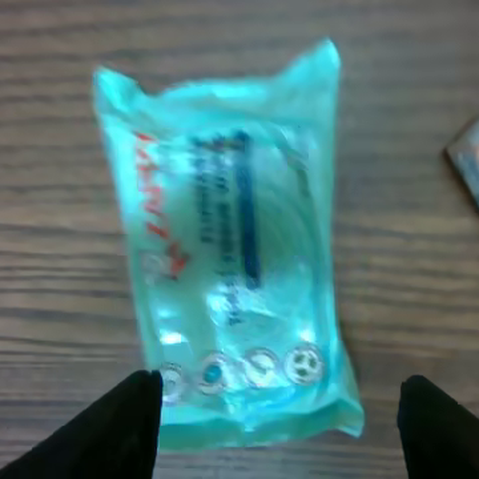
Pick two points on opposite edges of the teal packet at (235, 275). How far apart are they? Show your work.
True size ~ 12.8 cm
Endpoints: (216, 81), (252, 445)
Size in the image = sqrt((252 - 216)**2 + (445 - 81)**2) = 366 px
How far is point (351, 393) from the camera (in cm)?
15.6
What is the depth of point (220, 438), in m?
0.15
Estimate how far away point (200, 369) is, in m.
0.14
